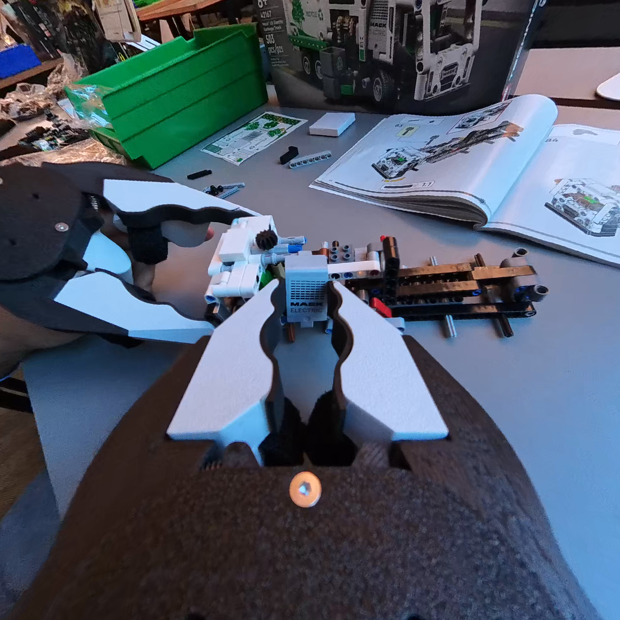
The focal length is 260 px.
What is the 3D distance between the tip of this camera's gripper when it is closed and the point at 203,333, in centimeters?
7.1

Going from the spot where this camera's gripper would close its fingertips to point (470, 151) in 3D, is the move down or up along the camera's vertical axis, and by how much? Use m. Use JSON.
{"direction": "up", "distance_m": 0.133}

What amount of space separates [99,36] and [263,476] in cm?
153.1

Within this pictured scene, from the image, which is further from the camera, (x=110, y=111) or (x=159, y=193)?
(x=110, y=111)

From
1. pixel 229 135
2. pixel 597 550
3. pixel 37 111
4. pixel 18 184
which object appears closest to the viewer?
pixel 597 550

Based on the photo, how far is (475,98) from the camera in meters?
0.302

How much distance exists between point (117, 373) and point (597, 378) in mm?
320

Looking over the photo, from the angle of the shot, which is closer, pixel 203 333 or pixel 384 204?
pixel 203 333

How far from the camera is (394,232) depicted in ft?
0.782

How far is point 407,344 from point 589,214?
0.230m

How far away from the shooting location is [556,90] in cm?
31.7

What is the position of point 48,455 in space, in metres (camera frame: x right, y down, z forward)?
(-0.182, 0.101, 0.181)

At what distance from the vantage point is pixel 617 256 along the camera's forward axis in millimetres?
178

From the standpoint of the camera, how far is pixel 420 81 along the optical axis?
0.321 metres

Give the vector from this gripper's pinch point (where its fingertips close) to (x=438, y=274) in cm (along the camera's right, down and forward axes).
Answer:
(9.1, -1.0, 3.1)

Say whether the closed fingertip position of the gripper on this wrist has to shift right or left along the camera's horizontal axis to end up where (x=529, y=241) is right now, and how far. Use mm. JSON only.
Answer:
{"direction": "right", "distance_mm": 173}

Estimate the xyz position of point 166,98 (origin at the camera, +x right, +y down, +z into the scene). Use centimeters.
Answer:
(-21.3, -31.5, 38.7)

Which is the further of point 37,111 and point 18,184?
point 37,111

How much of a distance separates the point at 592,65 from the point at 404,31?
25.8 centimetres

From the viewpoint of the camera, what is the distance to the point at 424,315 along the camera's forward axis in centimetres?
17.7

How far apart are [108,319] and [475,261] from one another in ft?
0.825

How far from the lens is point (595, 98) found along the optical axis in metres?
0.293

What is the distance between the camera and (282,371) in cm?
18.3

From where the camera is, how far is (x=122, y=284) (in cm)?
15.2

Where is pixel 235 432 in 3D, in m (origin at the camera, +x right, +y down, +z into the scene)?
(-0.018, 0.031, 0.065)

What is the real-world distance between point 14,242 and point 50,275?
0.022 m

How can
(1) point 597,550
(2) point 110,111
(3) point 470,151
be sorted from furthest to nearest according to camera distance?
1. (2) point 110,111
2. (3) point 470,151
3. (1) point 597,550
